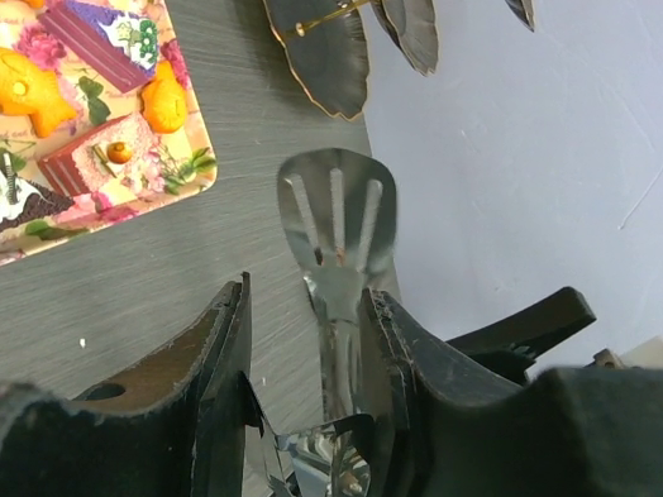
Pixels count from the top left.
The camera depth at the point at [610, 128] is 0.634 m.
Depth-wise, of the point at [401, 228] and the point at [162, 245], the nearer is the point at [162, 245].
The image puts the point at [509, 48] at a depth of 0.668 m.
The point at [47, 206] has a depth from the camera of 0.265 m.
